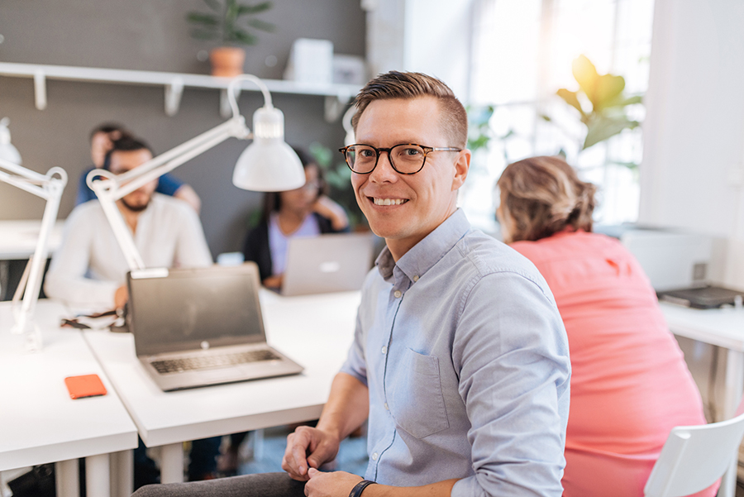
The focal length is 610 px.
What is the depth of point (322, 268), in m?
2.50
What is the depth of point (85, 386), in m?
1.43
